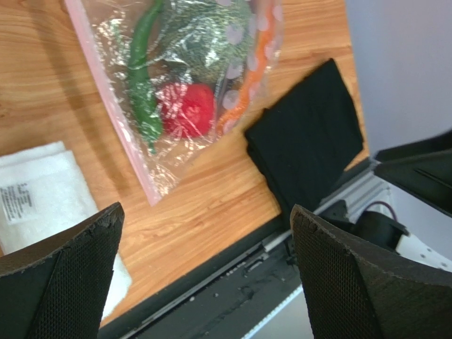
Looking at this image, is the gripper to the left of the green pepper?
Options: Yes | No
No
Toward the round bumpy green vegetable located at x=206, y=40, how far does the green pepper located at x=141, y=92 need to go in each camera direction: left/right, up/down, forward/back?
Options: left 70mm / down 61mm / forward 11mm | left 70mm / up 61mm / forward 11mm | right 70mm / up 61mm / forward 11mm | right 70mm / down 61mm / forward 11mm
right 70mm / up 61mm / forward 11mm
